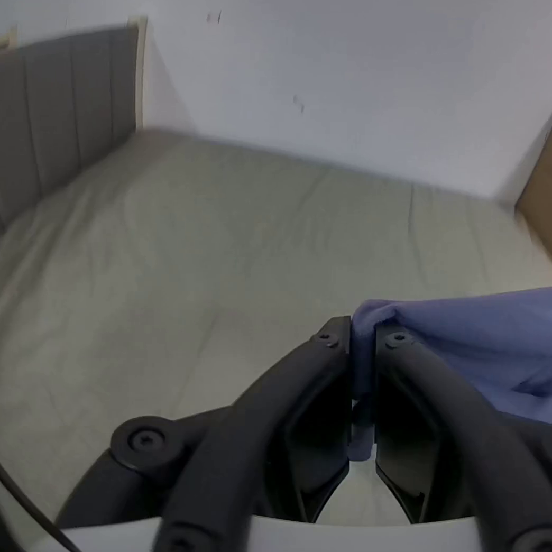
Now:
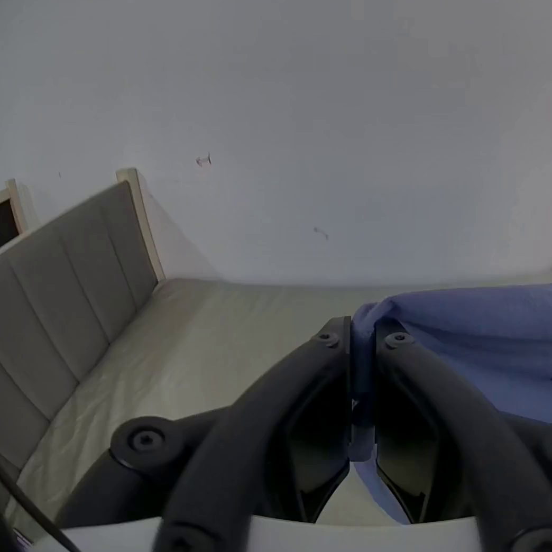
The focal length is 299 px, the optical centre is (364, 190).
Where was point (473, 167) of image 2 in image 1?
[442, 80]
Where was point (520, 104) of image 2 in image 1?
[495, 41]
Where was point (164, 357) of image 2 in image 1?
[132, 177]
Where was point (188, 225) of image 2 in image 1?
[180, 76]
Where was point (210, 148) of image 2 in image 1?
[223, 9]
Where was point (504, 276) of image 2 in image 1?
[448, 189]
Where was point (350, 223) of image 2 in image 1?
[326, 100]
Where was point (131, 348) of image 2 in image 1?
[101, 169]
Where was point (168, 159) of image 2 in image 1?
[181, 13]
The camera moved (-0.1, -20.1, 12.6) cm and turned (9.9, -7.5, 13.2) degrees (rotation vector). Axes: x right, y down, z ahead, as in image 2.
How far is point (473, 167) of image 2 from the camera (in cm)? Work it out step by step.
In image 1: (442, 80)
Lens distortion: too large to triangulate
Estimated depth ≈ 80.2 cm
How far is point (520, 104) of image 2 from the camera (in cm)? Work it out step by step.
In image 1: (495, 41)
Lens distortion: too large to triangulate
Estimated depth ≈ 74.7 cm
